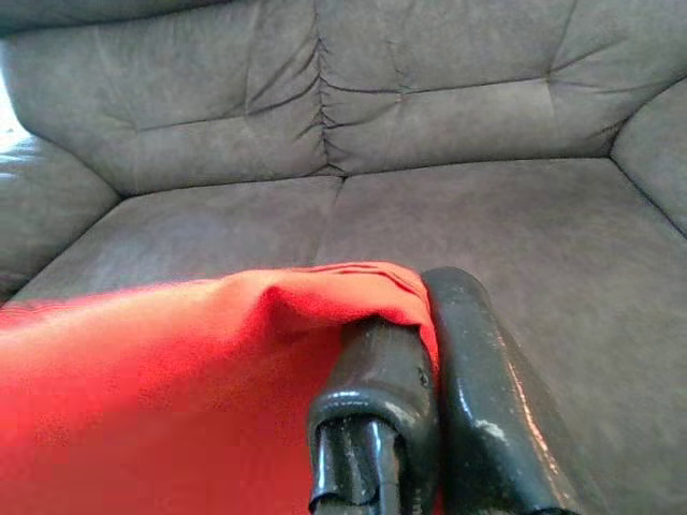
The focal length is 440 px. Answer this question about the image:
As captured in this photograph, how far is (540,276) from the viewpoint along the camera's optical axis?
484 millimetres

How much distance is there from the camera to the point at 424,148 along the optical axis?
29.20 inches

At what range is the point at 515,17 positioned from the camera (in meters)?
0.65

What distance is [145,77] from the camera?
797mm

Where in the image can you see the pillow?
(160, 386)

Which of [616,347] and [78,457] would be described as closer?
[78,457]

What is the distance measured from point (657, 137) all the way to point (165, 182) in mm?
834

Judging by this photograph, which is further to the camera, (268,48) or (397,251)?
(268,48)

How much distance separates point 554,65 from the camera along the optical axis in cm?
67.0

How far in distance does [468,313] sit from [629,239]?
550 millimetres

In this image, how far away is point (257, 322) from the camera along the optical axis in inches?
2.80

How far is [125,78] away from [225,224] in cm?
37.4

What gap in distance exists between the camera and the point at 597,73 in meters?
0.66

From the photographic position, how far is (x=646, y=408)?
14.97 inches

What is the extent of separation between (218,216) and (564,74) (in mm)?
595

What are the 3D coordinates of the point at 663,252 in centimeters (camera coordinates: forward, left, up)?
(49.2, -36.6, 0.1)

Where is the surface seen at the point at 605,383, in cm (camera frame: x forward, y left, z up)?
(39.7, -24.2, -12.0)
